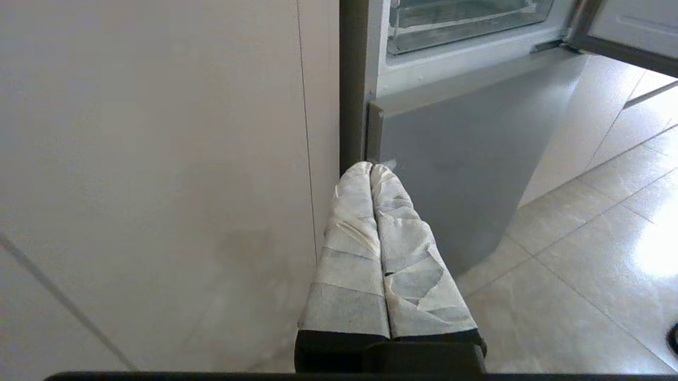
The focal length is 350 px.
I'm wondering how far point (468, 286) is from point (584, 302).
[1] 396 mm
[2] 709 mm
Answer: 1
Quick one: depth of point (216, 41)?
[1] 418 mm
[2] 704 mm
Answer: 1
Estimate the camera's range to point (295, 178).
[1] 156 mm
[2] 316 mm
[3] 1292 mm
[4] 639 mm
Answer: 4
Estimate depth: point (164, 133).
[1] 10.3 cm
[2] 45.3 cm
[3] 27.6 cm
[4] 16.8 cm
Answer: 2
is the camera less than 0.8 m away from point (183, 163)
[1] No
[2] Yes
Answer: 2
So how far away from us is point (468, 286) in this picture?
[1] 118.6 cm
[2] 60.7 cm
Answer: 1
